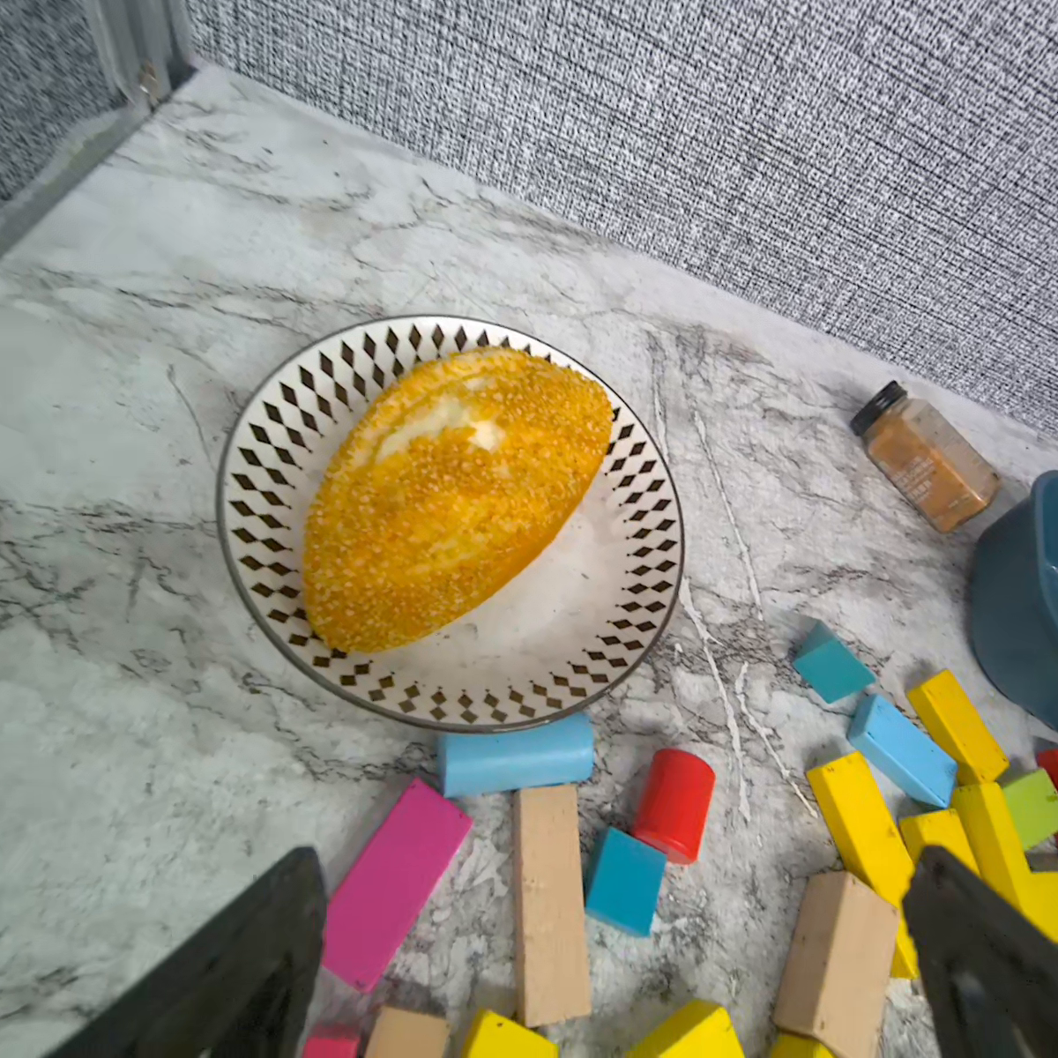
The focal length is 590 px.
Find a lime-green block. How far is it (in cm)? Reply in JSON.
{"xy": [1031, 799], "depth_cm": 32.8}
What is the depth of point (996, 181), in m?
0.436
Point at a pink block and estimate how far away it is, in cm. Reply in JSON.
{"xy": [397, 872], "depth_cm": 21.0}
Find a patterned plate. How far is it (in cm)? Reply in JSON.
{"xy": [549, 644], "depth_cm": 27.5}
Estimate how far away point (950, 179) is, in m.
0.437
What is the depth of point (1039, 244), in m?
0.467
